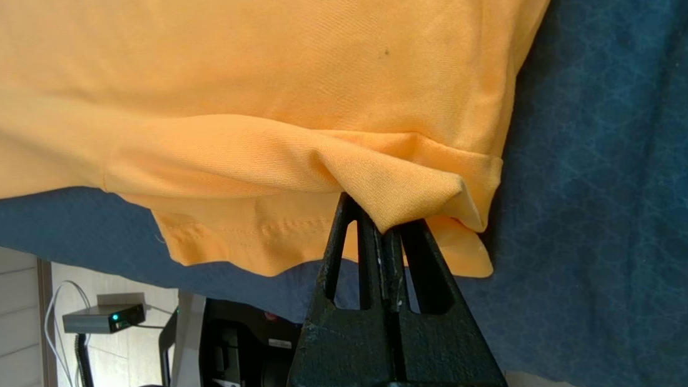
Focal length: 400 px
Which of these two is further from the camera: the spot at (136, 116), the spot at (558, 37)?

the spot at (136, 116)

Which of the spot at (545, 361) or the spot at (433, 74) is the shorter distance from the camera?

the spot at (433, 74)

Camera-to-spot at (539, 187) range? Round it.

13cm

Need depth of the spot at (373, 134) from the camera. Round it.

14cm

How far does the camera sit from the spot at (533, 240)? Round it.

14cm

